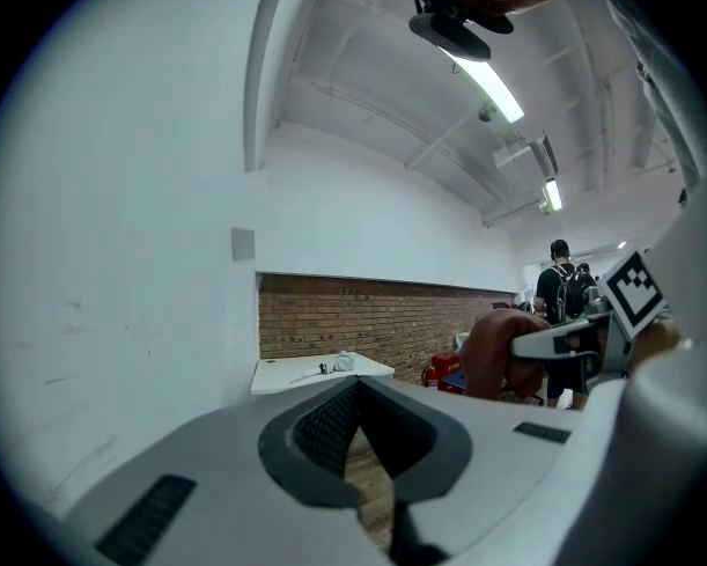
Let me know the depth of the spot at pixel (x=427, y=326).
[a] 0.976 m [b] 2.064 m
[b]

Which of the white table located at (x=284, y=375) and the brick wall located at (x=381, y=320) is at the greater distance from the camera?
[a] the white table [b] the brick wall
[b]

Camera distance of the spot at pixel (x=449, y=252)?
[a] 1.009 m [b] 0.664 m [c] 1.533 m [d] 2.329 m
[d]

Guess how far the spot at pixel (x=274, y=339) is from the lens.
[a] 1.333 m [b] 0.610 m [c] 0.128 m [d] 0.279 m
[a]

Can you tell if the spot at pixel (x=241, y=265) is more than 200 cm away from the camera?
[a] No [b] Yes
[a]

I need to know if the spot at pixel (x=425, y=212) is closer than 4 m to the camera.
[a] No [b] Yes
[b]

